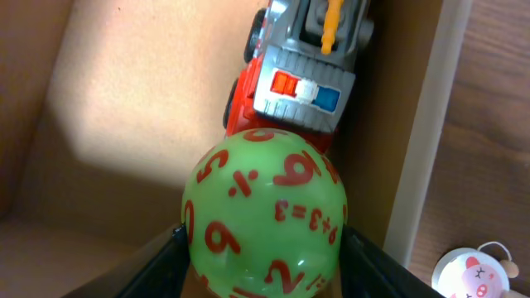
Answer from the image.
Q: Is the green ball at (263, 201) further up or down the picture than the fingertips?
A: up
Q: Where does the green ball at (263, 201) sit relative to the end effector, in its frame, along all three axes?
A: right 0.0 in, up 0.9 in and back 0.2 in
